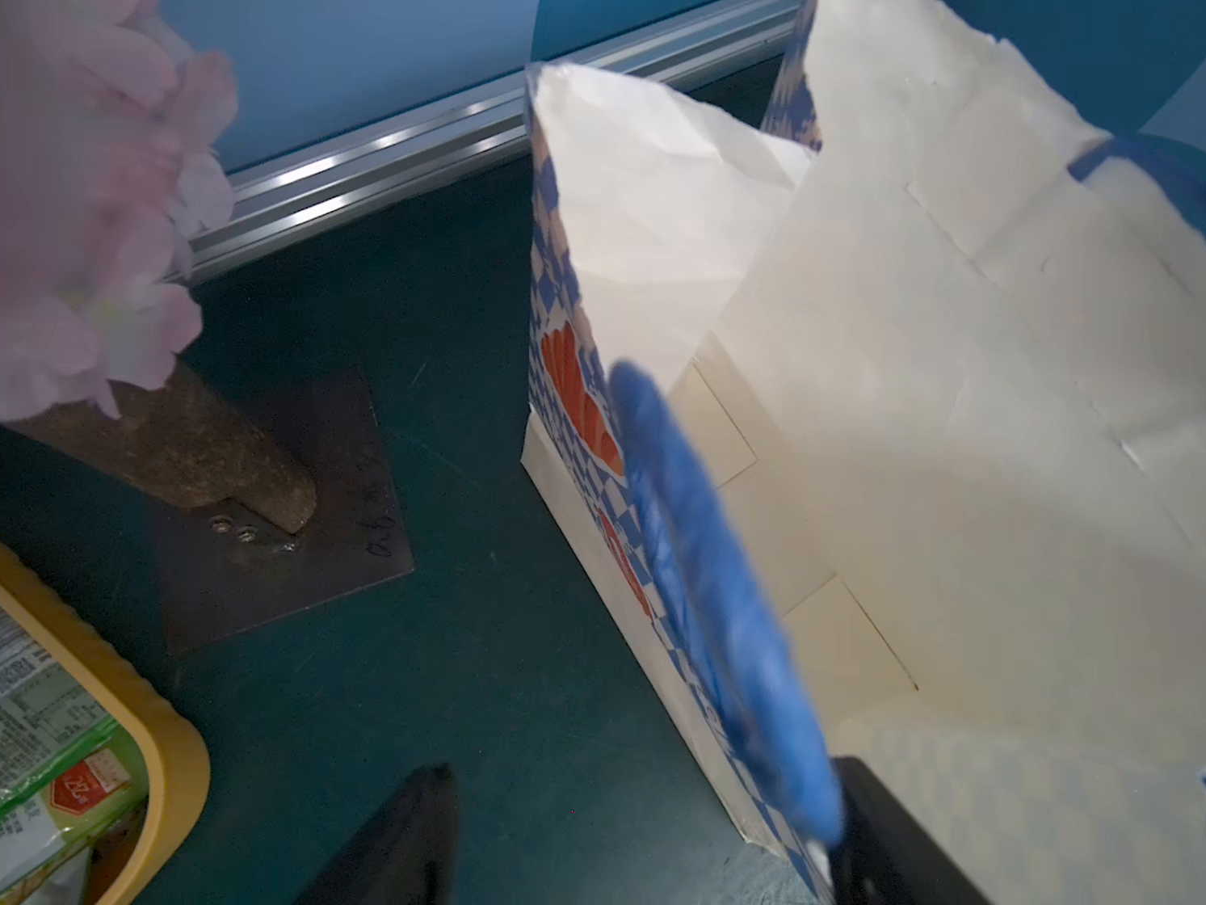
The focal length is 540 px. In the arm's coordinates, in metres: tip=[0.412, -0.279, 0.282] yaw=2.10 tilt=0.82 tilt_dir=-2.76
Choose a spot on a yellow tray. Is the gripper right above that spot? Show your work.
Yellow tray: at (165, 734)
Going straight down, the gripper lands at: (579, 684)
Offset right in the picture ≈ -0.202 m
Offset up in the picture ≈ -0.017 m
Picture right, in the arm's axes = (cos(yaw), sin(yaw)) = (cos(2.10), sin(2.10)) = (-0.505, 0.863)
Picture up, in the arm's axes = (-sin(yaw), cos(yaw)) = (-0.863, -0.505)
Move = offset right × picture right + offset up × picture up = -0.202 × (-0.505, 0.863) + (-0.017) × (-0.863, -0.505) = (0.117, -0.166) m
Target = tip + move = (0.412, -0.279) + (0.117, -0.166) = (0.529, -0.445) m
Length of the move = √(0.117² + (-0.166)²) = 0.203 m
Lined up (within 0.02 m)? 0.203 ≥ 0.02, so no
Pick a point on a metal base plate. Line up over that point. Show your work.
Metal base plate: at (241, 573)
Going straight down, the gripper lands at: (579, 684)
Offset right in the picture ≈ -0.205 m
Offset up in the picture ≈ 0.061 m
Picture right, in the arm's axes = (cos(yaw), sin(yaw)) = (cos(2.10), sin(2.10)) = (-0.505, 0.863)
Picture up, in the arm's axes = (-sin(yaw), cos(yaw)) = (-0.863, -0.505)
Move = offset right × picture right + offset up × picture up = -0.205 × (-0.505, 0.863) + 0.061 × (-0.863, -0.505) = (0.051, -0.208) m
Target = tip + move = (0.412, -0.279) + (0.051, -0.208) = (0.463, -0.487) m
Length of the move = √(0.051² + (-0.208)²) = 0.214 m
Lined up before the move (within 0.02 m)? 0.214 ≥ 0.02, so no
